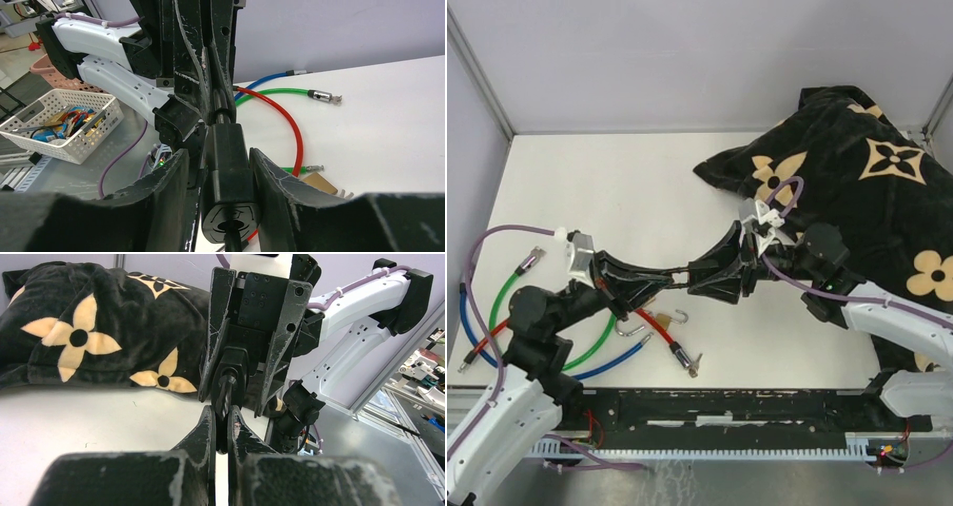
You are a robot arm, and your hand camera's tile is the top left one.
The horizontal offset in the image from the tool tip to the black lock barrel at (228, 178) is 5 mm right.
